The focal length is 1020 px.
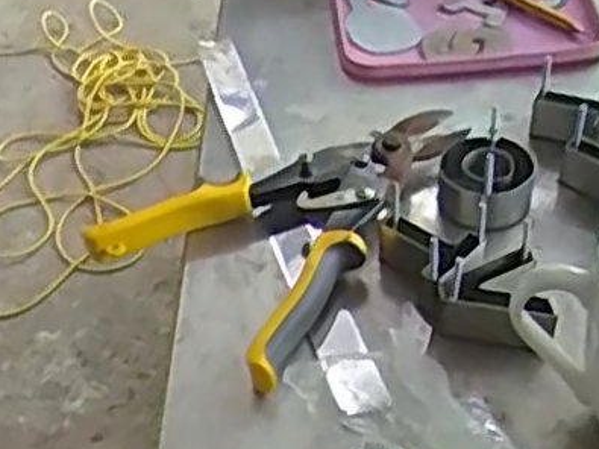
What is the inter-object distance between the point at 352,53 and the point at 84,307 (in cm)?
96.9

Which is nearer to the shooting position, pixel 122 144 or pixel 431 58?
pixel 431 58

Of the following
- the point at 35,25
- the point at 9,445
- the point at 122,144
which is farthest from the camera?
the point at 35,25

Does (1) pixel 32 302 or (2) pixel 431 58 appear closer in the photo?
(2) pixel 431 58

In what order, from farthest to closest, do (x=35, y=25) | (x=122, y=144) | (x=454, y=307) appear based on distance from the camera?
(x=35, y=25) → (x=122, y=144) → (x=454, y=307)

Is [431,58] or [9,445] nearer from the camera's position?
[431,58]

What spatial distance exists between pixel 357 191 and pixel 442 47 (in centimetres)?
20.2

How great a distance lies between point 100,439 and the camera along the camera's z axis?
55.94 inches

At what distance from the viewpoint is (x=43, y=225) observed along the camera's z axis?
5.935ft

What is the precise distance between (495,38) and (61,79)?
1.515 m

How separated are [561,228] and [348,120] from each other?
15.8cm

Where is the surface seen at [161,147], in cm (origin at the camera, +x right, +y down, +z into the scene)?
(-26.4, -14.6, 194.8)

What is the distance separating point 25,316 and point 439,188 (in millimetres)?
1130

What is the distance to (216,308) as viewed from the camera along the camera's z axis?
561 millimetres

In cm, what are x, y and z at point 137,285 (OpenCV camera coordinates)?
(-26.9, 10.2, 167.2)

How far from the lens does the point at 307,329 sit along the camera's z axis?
1.765 ft

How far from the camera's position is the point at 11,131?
6.499 ft

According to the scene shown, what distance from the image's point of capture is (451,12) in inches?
31.18

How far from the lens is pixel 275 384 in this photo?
50.6 centimetres

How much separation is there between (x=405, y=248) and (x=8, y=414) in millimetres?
1050

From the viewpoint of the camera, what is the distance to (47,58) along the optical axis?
2.128 metres

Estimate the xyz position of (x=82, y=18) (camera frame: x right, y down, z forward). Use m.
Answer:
(-0.461, -0.435, 2.176)

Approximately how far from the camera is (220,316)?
0.554m
